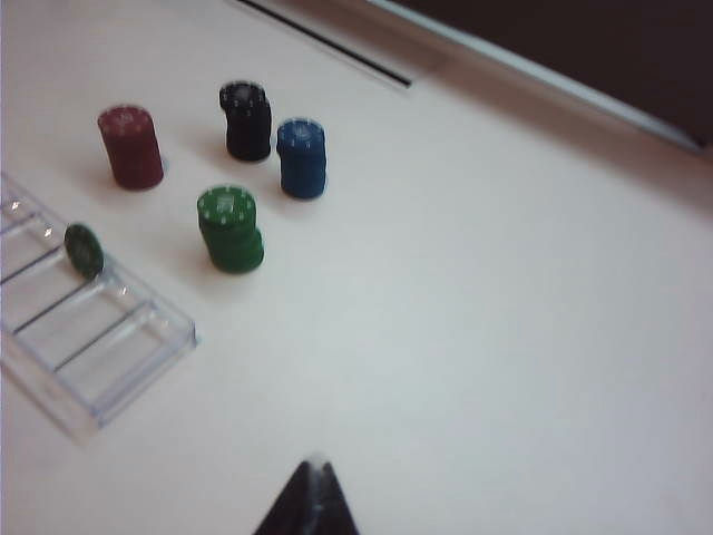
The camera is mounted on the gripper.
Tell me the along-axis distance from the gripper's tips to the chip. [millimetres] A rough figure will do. 233
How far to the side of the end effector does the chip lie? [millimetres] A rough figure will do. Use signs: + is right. -185
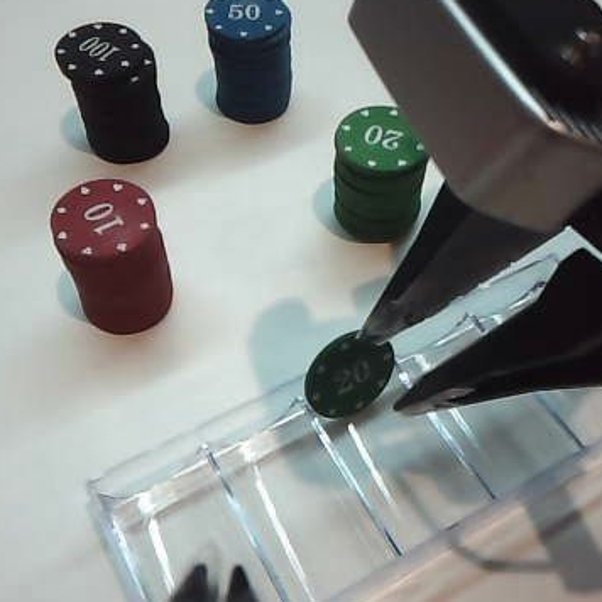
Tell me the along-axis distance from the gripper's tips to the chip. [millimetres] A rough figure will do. 170
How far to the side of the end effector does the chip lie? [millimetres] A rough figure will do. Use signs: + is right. 30
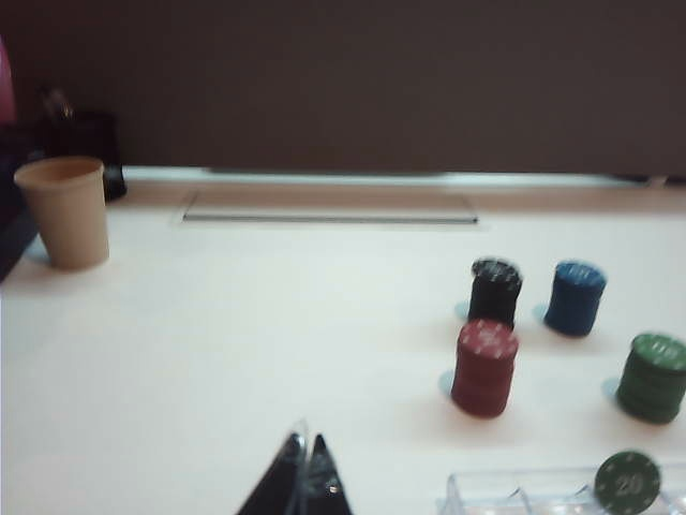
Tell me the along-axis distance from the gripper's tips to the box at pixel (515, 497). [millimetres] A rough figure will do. 119
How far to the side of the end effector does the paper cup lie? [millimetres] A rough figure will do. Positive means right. -258
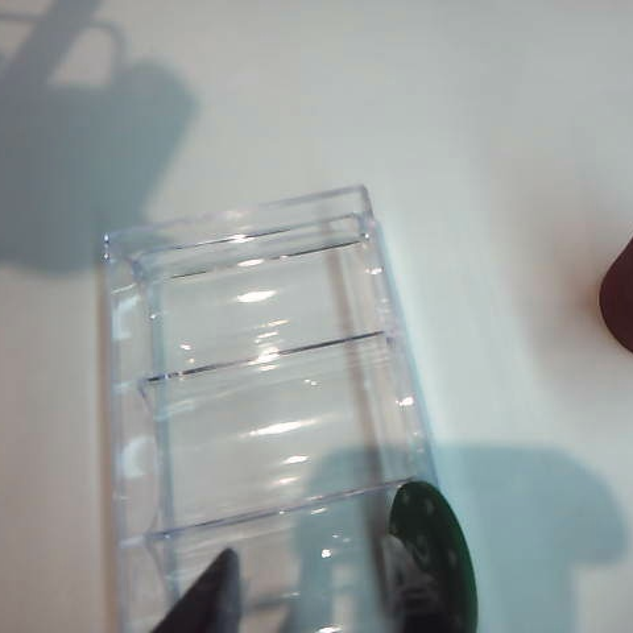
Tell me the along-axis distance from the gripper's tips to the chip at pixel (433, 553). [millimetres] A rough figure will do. 22
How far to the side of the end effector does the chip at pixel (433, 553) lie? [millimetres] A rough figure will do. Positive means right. 22
